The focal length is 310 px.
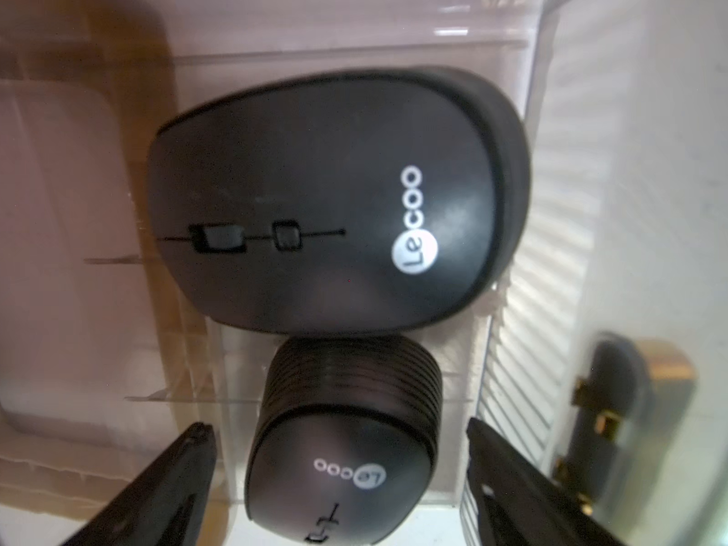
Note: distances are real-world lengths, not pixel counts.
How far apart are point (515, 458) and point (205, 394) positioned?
122 mm

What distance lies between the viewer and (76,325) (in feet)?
0.421

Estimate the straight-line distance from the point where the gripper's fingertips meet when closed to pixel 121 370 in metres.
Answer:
0.113

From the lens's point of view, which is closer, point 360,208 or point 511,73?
point 360,208

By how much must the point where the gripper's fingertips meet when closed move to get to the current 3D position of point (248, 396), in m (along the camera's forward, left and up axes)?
(0.039, 0.044, -0.003)

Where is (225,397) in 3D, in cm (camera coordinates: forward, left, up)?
(13.4, 6.4, -5.3)

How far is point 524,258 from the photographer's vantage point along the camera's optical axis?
4.57 inches

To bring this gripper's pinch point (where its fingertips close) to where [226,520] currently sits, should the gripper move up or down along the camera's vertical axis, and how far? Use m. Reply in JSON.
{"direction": "down", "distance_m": 0.059}

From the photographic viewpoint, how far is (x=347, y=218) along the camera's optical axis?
2.70 inches

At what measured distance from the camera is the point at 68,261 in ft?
0.387

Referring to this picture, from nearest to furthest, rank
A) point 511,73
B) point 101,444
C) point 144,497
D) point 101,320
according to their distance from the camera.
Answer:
1. point 144,497
2. point 511,73
3. point 101,320
4. point 101,444

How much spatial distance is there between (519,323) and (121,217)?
0.522 ft

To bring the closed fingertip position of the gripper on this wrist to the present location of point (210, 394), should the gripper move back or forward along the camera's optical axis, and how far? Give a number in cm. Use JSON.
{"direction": "forward", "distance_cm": 3.8}

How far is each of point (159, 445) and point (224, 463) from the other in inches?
1.48

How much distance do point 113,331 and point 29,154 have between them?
0.073 meters

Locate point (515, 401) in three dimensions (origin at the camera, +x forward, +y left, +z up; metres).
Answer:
(0.135, -0.062, -0.051)

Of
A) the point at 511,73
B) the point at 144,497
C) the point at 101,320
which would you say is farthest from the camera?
the point at 101,320

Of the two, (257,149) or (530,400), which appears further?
(530,400)

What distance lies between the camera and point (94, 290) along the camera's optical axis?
0.400ft

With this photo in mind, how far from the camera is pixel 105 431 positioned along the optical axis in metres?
0.148

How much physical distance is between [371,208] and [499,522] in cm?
8.5

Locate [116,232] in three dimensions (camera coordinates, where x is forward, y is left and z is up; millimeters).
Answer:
(113, 99, 15)

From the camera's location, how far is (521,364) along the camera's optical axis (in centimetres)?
12.9

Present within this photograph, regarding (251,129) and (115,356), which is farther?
(115,356)

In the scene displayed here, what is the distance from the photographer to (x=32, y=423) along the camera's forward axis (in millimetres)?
150

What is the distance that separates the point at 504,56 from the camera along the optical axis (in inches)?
3.78

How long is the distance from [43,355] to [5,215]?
6.4cm
